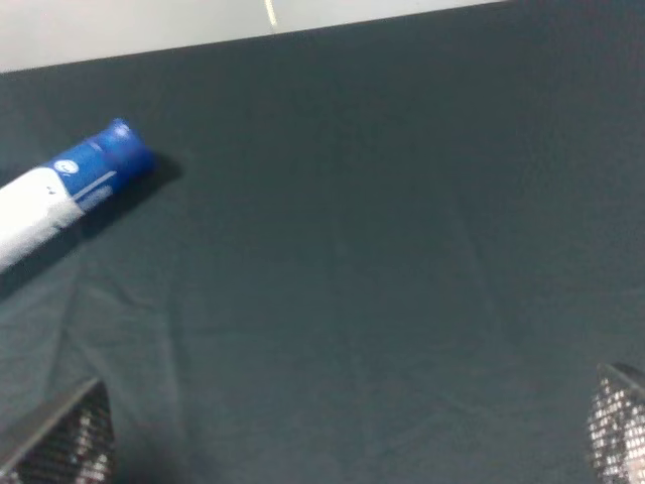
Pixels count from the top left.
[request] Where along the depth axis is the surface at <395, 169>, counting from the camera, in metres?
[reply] About 0.510 metres from the camera.
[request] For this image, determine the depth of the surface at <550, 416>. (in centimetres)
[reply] The surface at <550, 416> sits about 35.8 centimetres away.
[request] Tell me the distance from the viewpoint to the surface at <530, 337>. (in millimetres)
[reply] 392 millimetres.
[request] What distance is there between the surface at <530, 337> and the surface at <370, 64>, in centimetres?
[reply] 34.5 centimetres
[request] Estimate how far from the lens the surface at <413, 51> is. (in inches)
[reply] The camera is 24.7 inches from the surface at <413, 51>.
